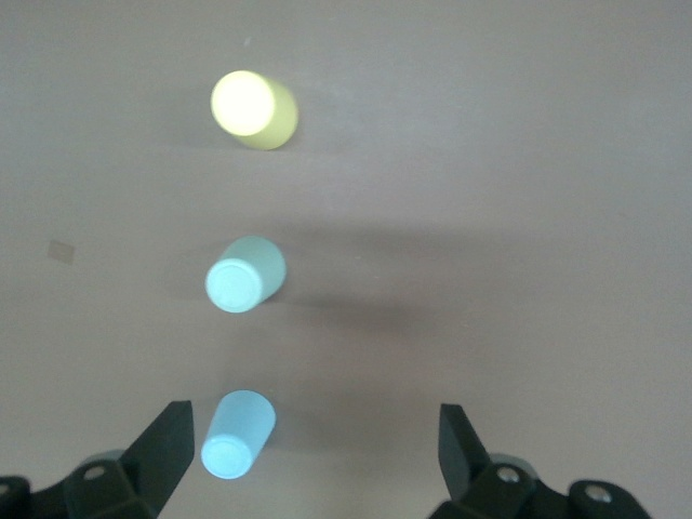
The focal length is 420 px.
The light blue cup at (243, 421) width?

About 6.5 centimeters.

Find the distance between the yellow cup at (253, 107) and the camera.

About 36.8 centimeters.

